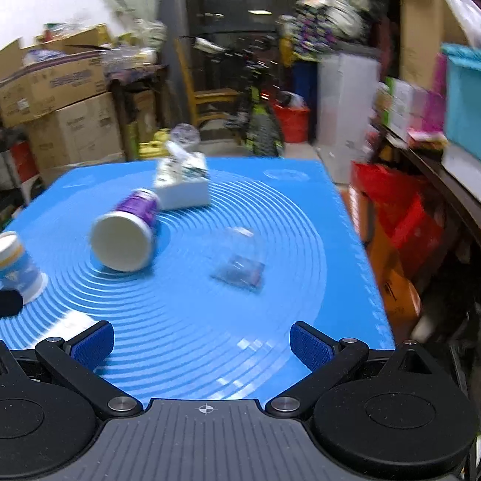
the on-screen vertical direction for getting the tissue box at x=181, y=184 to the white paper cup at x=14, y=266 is down
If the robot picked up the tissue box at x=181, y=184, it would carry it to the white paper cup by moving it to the left in the frame.
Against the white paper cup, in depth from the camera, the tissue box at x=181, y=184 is farther.
